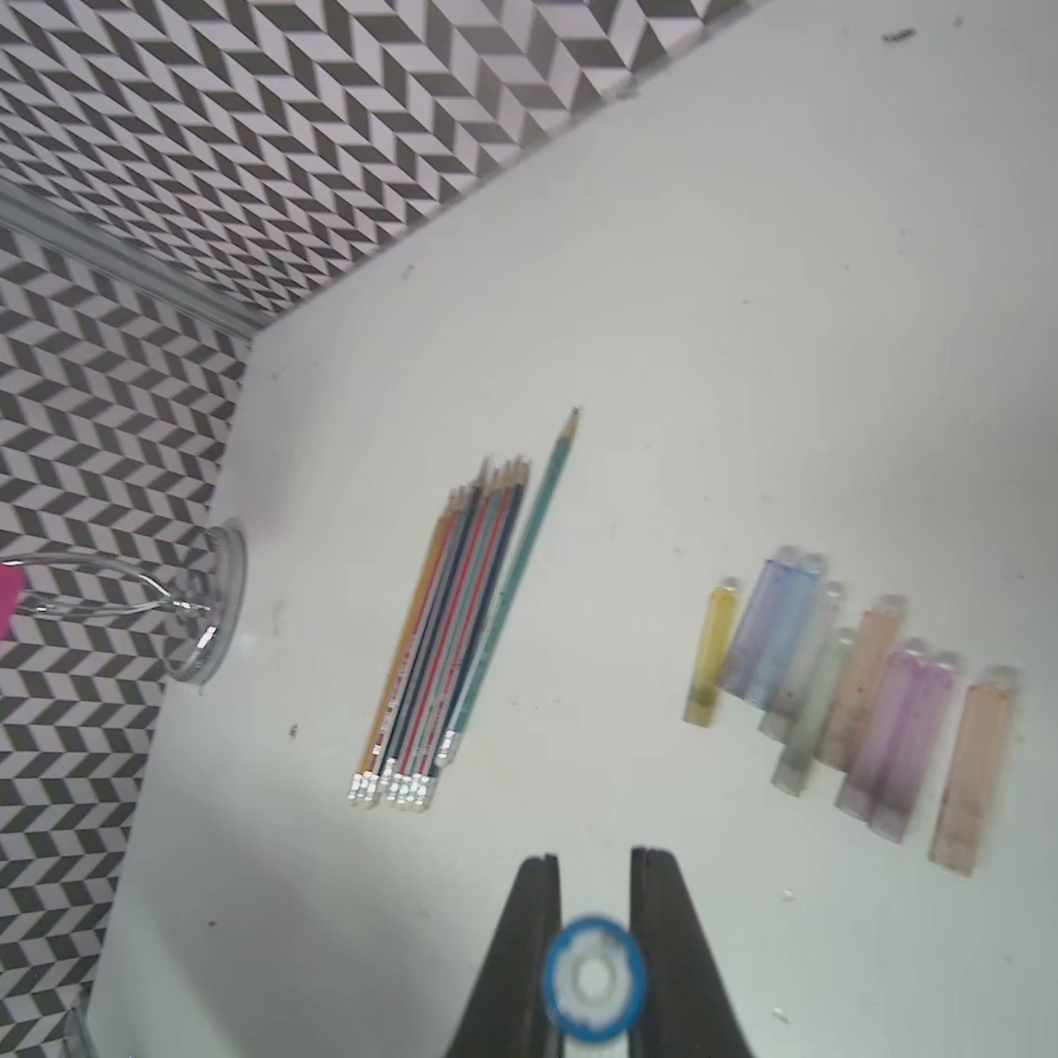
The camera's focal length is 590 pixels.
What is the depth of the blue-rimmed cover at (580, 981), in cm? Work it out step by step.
Actual size ≈ 1.2 cm
Opposite edges: (542, 986), (645, 973)
Apparent size = sqrt((645 - 542)^2 + (986 - 973)^2) = 104 px
Depth = focal length * actual size / apparent size = 590 * 1.2 / 104 = 6.8 cm
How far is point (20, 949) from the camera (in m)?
0.581
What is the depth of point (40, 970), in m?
0.593
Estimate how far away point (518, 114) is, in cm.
38.4
